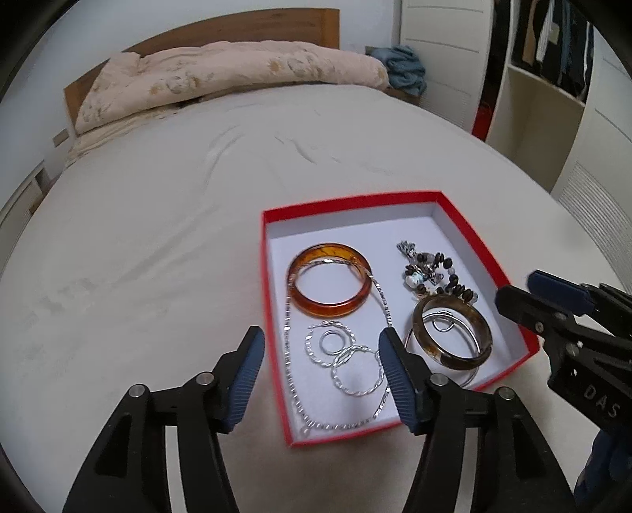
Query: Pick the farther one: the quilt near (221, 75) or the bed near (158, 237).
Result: The quilt
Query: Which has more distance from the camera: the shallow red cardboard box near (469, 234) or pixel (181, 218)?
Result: Pixel (181, 218)
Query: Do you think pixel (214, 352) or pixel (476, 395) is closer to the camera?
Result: Pixel (476, 395)
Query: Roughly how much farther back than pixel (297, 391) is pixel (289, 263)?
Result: Around 6.9 cm
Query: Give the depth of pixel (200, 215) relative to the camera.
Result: Around 28.4 cm
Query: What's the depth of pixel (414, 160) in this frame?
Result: Around 38.6 cm
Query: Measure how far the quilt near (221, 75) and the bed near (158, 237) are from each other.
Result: Around 94.6 cm
